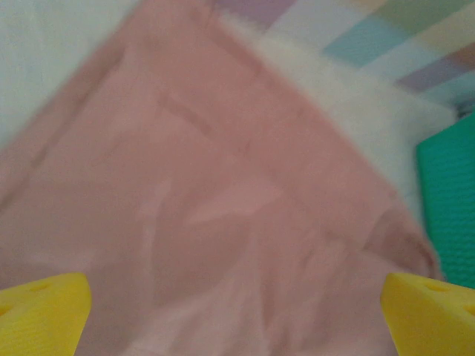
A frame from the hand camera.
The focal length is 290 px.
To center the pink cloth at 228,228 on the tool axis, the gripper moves 0.5 cm left and 9.2 cm down.
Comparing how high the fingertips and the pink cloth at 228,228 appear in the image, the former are lower.
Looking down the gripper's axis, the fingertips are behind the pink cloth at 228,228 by 16.3 cm.
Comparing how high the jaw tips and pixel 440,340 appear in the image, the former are higher.
